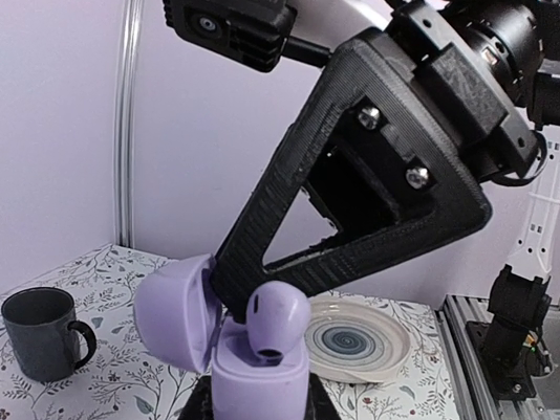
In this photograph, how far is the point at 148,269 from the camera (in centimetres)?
66.1

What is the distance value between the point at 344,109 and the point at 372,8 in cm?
6.1

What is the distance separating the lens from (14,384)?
0.979 feet

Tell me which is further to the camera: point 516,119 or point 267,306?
point 516,119

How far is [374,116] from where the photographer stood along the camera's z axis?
91mm

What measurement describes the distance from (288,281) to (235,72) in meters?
0.642

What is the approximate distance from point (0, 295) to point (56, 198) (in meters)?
0.214

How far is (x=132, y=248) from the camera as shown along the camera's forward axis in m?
0.808

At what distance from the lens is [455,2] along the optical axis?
136 mm

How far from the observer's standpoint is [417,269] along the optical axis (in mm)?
676

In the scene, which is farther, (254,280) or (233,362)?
(254,280)

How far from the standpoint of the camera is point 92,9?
56.6 centimetres

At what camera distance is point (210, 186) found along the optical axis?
0.725m

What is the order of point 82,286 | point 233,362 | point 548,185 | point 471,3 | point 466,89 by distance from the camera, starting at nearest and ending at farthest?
point 233,362 < point 466,89 < point 471,3 < point 548,185 < point 82,286

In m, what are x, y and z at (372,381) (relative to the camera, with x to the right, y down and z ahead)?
(0.114, 0.207, 0.389)

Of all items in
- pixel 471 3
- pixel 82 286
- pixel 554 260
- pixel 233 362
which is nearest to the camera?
pixel 233 362

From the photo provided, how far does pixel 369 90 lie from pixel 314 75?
58.2 centimetres

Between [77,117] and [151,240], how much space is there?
328mm

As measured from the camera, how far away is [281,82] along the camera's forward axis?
2.116 ft

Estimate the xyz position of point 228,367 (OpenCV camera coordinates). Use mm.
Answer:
(-9, 30, 62)

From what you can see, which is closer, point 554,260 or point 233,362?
point 233,362

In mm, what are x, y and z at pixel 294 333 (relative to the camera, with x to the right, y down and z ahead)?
(3, 24, 68)

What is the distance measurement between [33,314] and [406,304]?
1.967 feet
